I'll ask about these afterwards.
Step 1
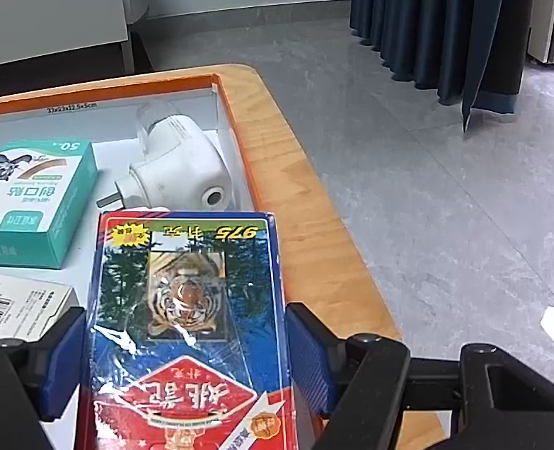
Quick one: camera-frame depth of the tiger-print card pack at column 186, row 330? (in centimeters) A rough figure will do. 13
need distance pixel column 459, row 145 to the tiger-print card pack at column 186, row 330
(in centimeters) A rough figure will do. 112
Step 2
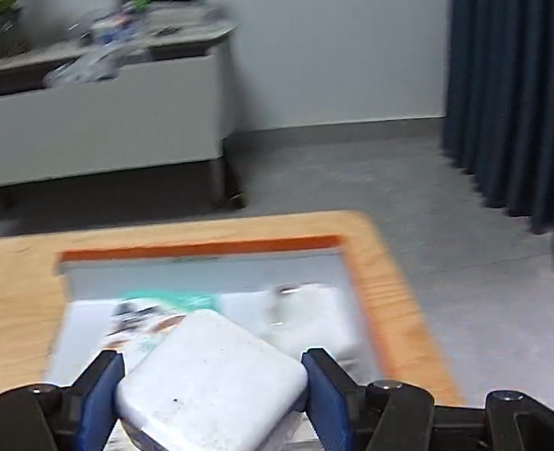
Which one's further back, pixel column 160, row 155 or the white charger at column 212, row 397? pixel column 160, row 155
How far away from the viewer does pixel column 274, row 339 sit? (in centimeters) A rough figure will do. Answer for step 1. 13
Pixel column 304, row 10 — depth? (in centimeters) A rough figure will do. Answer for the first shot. 168
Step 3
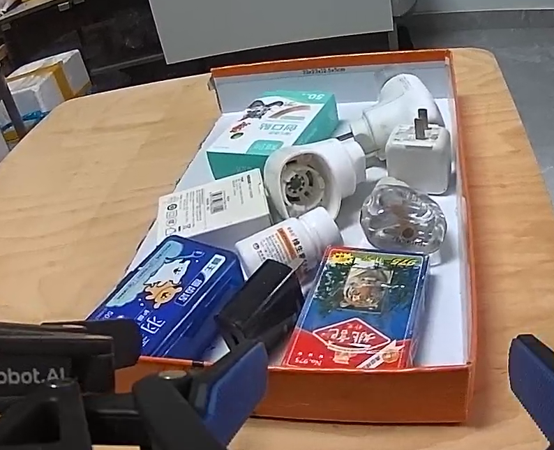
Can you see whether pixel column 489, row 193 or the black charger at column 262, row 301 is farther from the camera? pixel column 489, row 193
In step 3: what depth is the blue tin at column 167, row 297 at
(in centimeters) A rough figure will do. 27
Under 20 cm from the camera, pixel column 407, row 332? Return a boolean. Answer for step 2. False
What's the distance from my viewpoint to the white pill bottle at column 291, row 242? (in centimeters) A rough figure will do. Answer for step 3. 29
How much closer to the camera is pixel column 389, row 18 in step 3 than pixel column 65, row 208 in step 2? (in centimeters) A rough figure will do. 27
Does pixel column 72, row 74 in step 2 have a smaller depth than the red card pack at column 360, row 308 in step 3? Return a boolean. False
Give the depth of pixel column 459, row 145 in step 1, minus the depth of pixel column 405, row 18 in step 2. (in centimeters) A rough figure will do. -45
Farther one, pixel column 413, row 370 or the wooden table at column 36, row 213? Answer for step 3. wooden table at column 36, row 213
